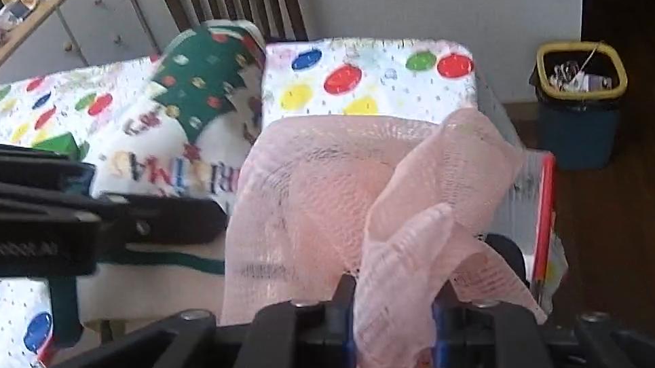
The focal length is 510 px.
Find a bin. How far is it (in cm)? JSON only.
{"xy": [578, 124], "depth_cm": 126.0}
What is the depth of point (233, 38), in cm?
24.6
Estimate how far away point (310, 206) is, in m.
0.127
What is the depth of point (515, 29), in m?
1.336
